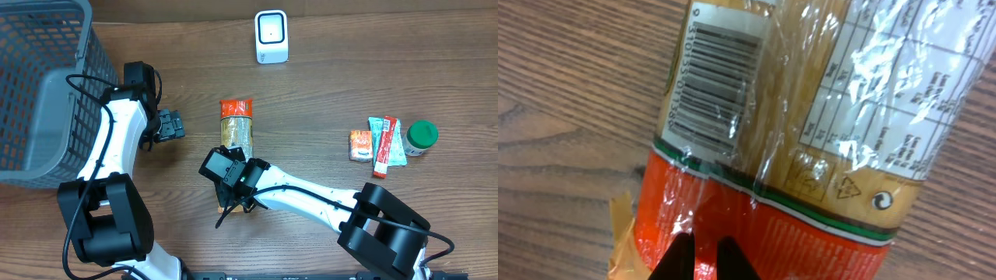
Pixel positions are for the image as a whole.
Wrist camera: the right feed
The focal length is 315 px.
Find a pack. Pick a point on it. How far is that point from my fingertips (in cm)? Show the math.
Where the fingertips would meet: pixel (707, 250), depth ≈ 9.5 cm
Pack: pixel (808, 107), depth ≈ 7.7 cm
Forward = object depth - fingertip depth = 7.7 - 9.5 = -1.8 cm
Right of the fingertips ≈ 2.5 cm
Down from the fingertips ≈ -4.2 cm
Total distance = √(forward² + right² + down²) = √((-1.8)² + 2.5² + (-4.2)²) = 5.2 cm
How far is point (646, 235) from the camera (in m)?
0.101
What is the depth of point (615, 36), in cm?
12.6
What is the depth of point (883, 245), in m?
0.083
